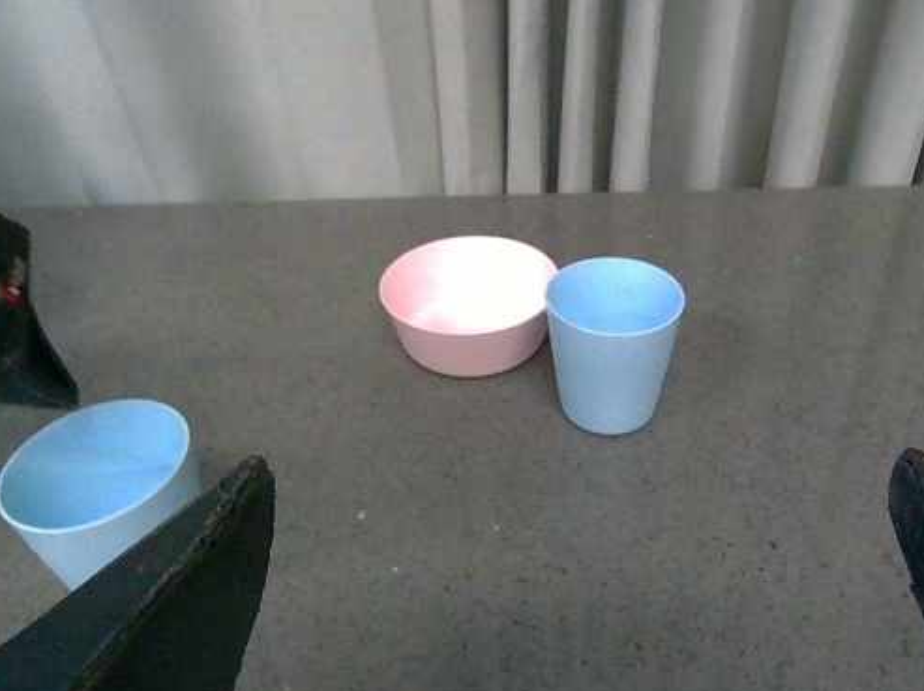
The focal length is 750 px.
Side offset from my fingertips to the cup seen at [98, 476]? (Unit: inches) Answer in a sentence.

To line the gripper up with the cup seen at [98, 476], it needs to move 8.3 in to the left.

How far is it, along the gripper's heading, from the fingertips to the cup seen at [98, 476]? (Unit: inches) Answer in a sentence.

Moving straight along its axis, the tool tip reaches the level of the cup seen at [98, 476] after 7.6 in.

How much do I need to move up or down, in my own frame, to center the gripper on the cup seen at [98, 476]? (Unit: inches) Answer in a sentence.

In the gripper's frame, the cup seen at [98, 476] sits relative to its pointing line, up or down, at 7.1 in down.

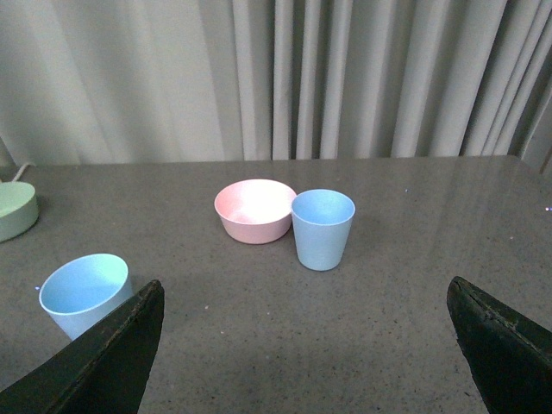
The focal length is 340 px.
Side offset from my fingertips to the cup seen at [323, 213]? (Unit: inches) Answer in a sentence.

To line the gripper up with the cup seen at [323, 213], it needs to move 2.1 in to the right.

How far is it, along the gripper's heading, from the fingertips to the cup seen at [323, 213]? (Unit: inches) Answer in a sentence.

Moving straight along its axis, the tool tip reaches the level of the cup seen at [323, 213] after 12.6 in.

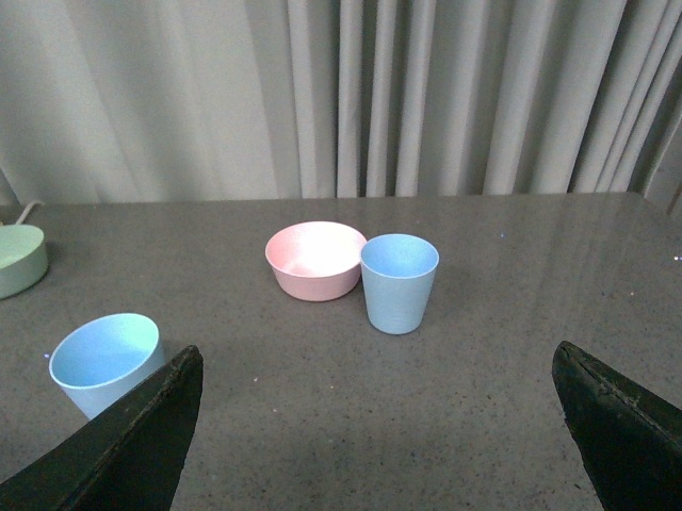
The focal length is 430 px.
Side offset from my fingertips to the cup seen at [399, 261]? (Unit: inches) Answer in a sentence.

To line the gripper up with the cup seen at [399, 261], it needs to move 2.1 in to the right.

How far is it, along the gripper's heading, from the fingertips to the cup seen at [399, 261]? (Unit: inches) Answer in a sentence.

Moving straight along its axis, the tool tip reaches the level of the cup seen at [399, 261] after 12.6 in.

